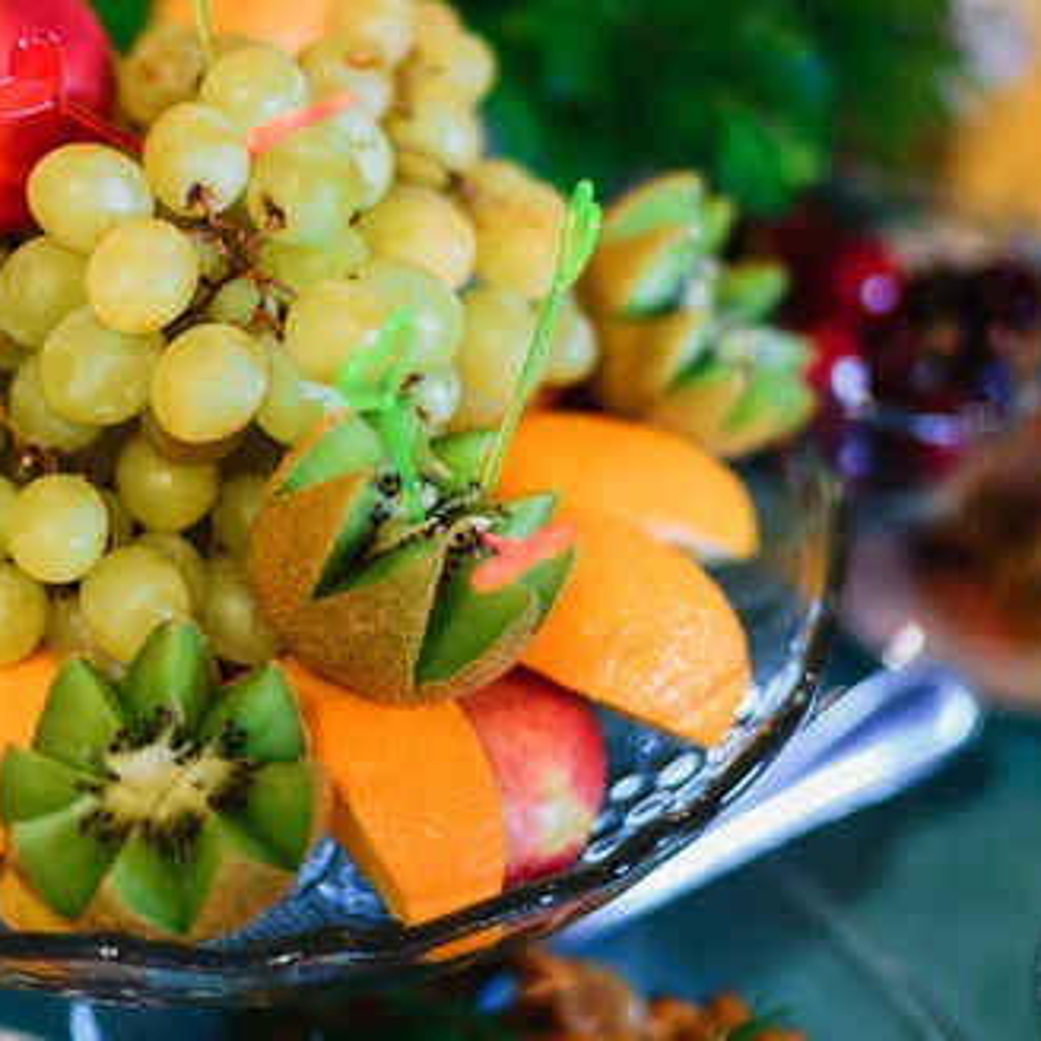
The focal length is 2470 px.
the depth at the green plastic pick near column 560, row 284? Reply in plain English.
Roughly 439 mm from the viewpoint.
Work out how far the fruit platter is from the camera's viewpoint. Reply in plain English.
It's roughly 482 mm from the lens.
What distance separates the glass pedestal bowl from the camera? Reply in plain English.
That's 482 mm.
